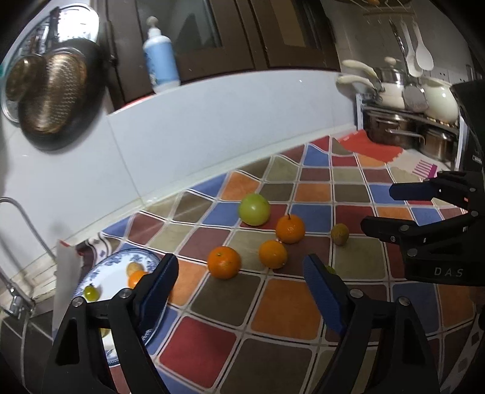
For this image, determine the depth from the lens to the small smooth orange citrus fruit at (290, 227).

about 9.2 in

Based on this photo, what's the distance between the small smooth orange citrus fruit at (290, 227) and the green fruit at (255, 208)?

about 2.5 in

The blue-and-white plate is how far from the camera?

about 9.8 in

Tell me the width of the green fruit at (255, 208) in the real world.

about 1.9 in

